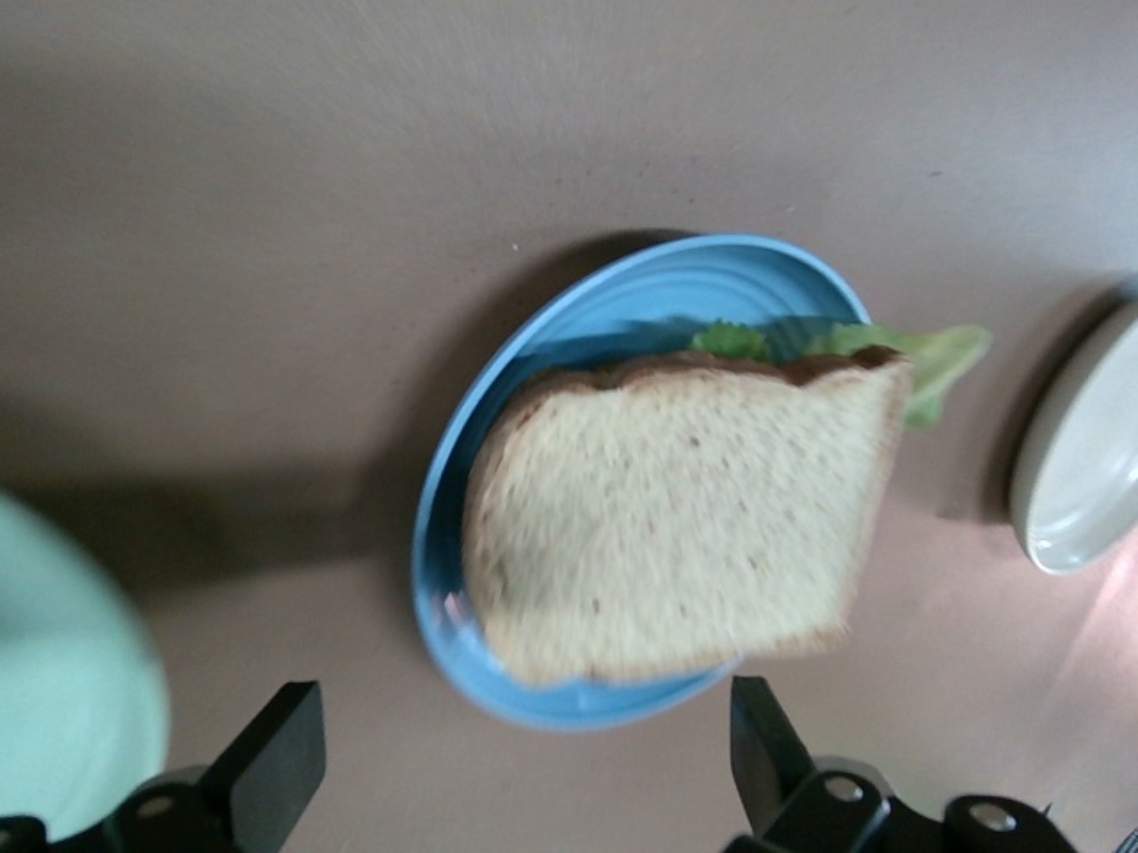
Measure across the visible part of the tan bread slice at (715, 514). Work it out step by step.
True size ≈ 13.7 cm
Opposite edges: (464, 524), (877, 509)
Size in the image = √((877 − 464)² + (524 − 509)²) = 413 px
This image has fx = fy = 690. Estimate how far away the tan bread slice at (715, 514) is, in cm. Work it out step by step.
Distance from the camera = focal length × true size ÷ size in the image = 690 × 13.7 ÷ 413 = 22.9 cm
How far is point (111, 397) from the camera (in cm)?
17.3
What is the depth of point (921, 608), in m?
0.434
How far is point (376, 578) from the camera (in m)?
0.233
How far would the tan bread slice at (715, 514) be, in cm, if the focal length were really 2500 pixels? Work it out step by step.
Distance from the camera = focal length × true size ÷ size in the image = 2500 × 13.7 ÷ 413 = 82.9 cm
